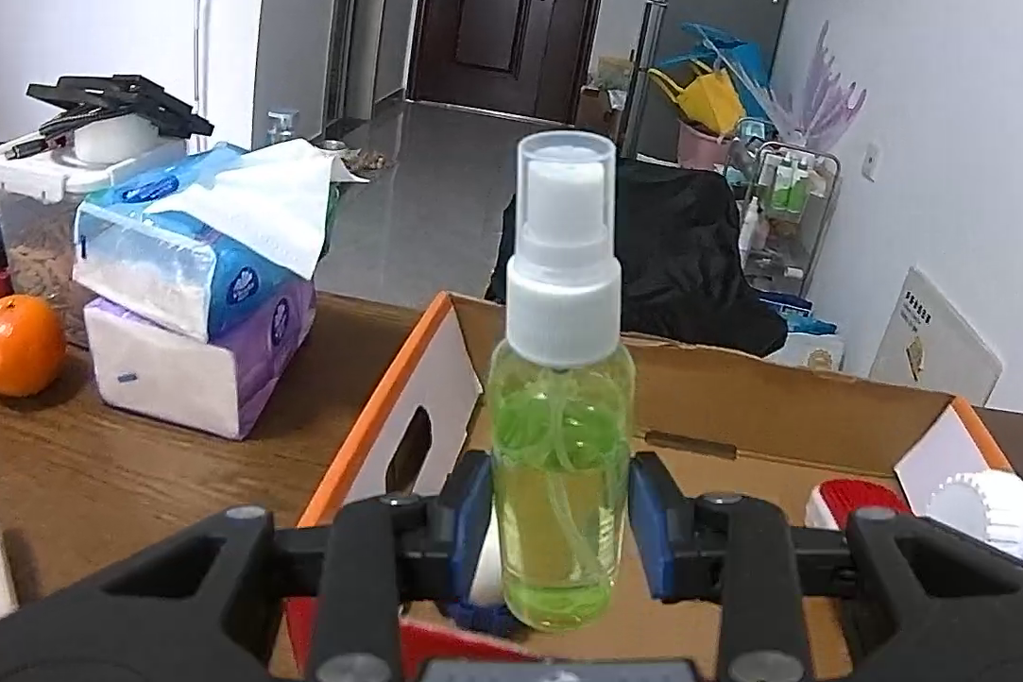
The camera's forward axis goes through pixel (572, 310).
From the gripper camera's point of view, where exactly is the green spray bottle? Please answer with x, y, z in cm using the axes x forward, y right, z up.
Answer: (13.0, -0.1, -1.8)
